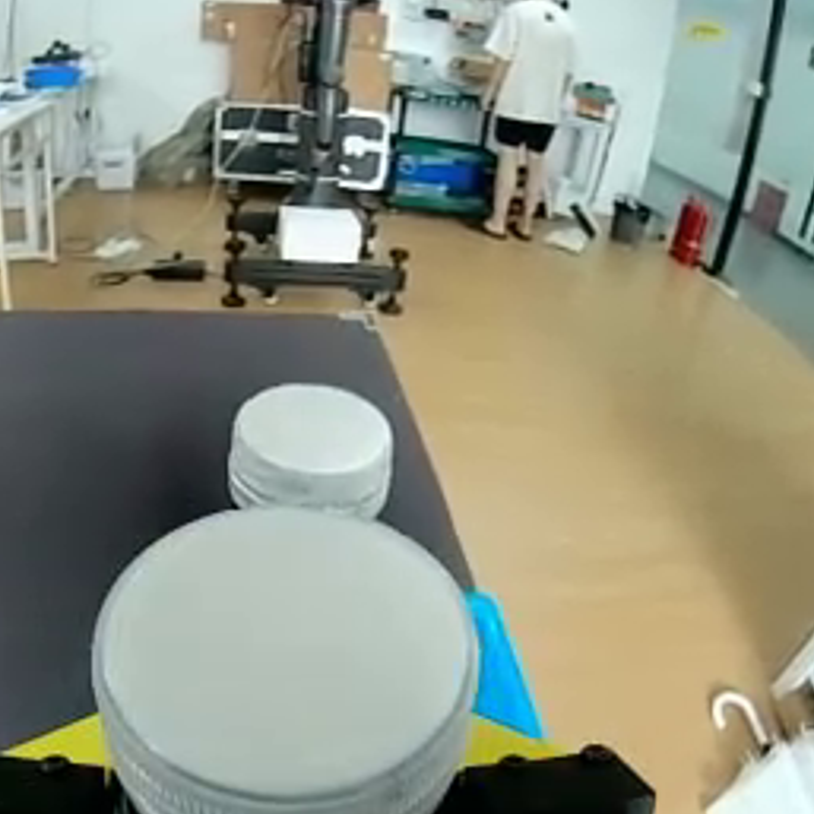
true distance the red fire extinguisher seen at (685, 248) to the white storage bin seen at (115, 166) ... 137.7 inches
